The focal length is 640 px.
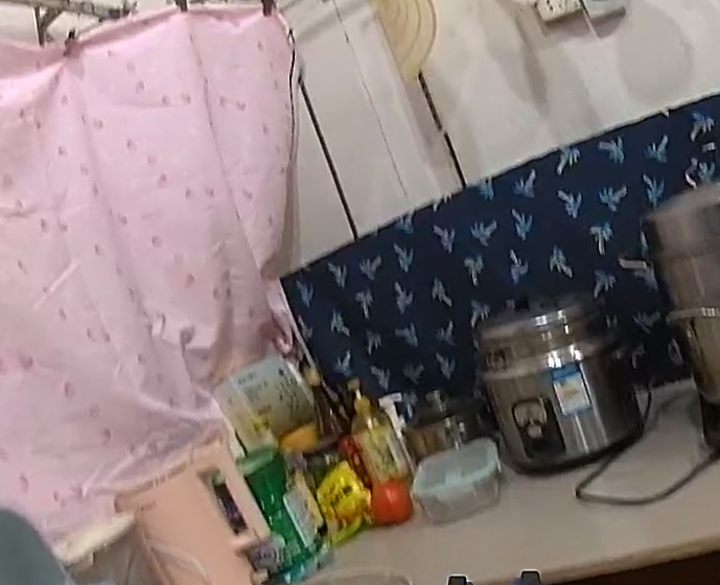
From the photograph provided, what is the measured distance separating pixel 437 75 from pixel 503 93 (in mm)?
158

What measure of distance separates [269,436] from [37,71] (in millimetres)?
855

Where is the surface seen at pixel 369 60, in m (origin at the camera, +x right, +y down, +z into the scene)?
(0.001, -0.554, 1.476)

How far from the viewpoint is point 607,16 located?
123.1 cm

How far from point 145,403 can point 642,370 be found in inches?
37.70

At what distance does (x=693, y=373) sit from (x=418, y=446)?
22.68 inches

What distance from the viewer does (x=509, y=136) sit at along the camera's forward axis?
1.36 m

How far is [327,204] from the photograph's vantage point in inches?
61.77

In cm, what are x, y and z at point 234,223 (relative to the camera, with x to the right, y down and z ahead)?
(-26.7, -15.3, 136.1)

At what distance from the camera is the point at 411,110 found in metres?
1.45

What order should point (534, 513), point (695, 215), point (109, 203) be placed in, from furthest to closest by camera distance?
point (109, 203) → point (534, 513) → point (695, 215)

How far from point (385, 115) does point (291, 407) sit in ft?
2.28

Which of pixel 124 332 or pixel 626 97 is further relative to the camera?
pixel 626 97

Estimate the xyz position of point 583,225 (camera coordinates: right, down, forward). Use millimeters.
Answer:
(422, -140, 1199)

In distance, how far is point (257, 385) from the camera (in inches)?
54.24

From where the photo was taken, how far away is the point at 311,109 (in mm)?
1556

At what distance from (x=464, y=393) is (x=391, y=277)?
0.30 meters

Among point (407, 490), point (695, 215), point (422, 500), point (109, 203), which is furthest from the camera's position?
point (109, 203)

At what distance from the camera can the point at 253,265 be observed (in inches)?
55.17

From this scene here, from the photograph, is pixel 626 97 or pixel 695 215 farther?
pixel 626 97

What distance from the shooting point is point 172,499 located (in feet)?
2.75

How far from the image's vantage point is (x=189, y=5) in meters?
1.34

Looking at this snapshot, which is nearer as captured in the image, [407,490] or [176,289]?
[407,490]
